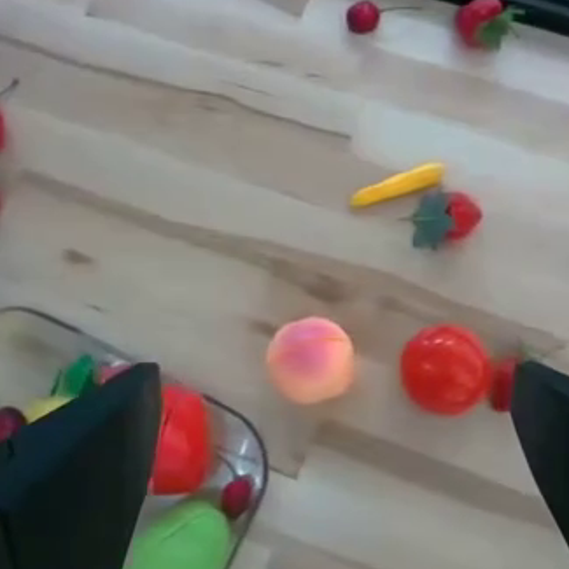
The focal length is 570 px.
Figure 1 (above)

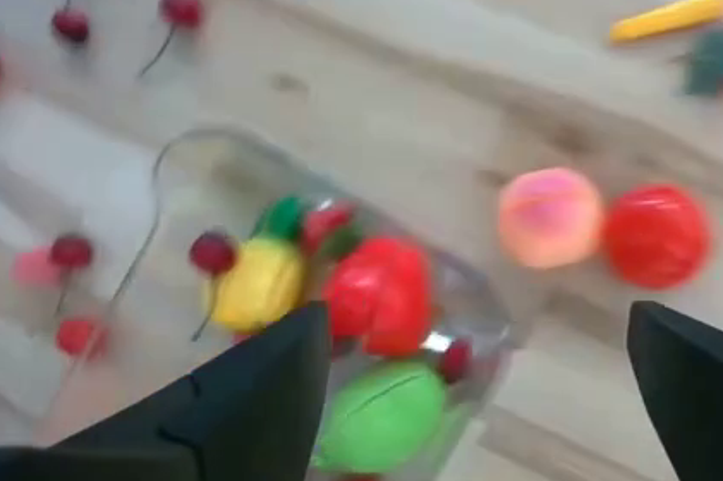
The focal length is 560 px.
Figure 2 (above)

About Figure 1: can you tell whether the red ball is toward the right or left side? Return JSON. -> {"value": "right"}
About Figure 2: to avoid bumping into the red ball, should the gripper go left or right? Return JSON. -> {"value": "left"}
